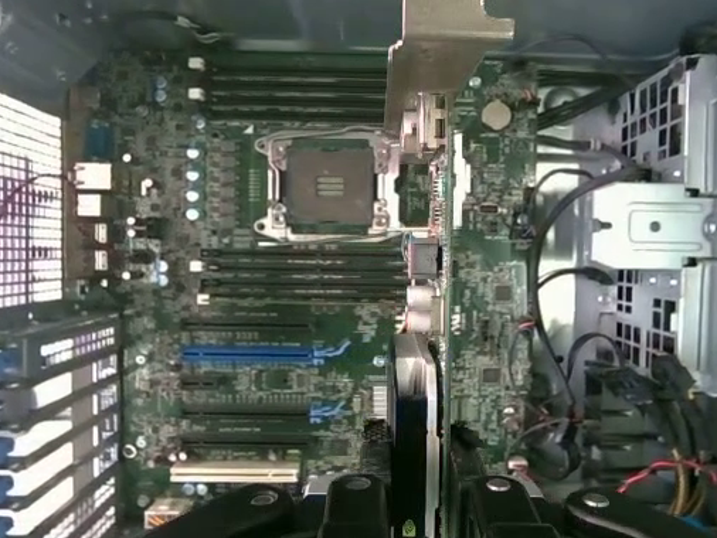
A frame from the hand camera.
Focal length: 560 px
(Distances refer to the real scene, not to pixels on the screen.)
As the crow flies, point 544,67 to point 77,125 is 319 millimetres.
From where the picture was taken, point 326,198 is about 386 millimetres away.
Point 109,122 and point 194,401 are 200 millimetres apart.
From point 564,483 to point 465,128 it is 258 millimetres.
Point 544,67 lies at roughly 390 millimetres from the camera.
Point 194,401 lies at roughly 395 millimetres from the camera.
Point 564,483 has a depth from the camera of 380 millimetres.
